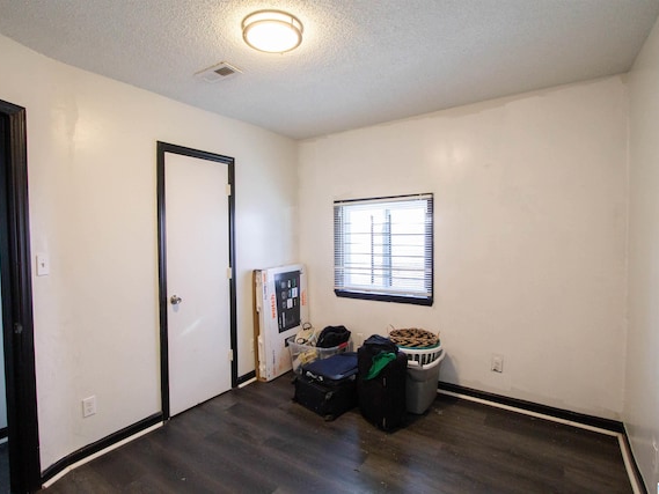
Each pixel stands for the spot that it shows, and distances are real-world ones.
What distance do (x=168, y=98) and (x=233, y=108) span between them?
0.50m

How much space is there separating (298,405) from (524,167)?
2589 millimetres

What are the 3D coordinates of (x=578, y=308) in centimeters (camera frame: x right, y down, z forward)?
(177, 44, 246)

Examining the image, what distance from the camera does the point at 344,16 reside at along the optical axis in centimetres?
161

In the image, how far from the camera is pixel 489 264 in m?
2.77

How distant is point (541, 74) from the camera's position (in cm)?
229

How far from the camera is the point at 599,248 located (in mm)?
2385

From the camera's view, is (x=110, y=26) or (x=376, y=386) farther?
(x=376, y=386)

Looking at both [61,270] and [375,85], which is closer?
[61,270]

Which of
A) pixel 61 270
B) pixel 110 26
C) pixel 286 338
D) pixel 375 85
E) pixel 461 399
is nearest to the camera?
pixel 110 26

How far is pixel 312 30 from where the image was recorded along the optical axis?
1716 millimetres

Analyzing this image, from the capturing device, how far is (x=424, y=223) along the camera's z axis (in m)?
3.06

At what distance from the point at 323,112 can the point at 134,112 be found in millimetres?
1472

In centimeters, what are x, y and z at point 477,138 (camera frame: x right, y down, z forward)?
(120, -88, 277)

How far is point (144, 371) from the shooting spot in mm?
2361

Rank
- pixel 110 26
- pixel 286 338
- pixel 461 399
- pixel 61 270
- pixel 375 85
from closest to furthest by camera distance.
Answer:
1. pixel 110 26
2. pixel 61 270
3. pixel 375 85
4. pixel 461 399
5. pixel 286 338

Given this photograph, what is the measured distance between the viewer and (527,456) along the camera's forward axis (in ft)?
6.99

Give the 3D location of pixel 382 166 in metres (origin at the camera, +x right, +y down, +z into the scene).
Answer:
(0.51, -0.78, 3.24)

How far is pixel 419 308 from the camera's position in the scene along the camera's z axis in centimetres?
309

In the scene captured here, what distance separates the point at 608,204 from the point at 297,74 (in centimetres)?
227

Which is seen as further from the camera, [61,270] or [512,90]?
[512,90]

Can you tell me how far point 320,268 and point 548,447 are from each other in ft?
7.71

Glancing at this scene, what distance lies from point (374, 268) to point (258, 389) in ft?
5.16
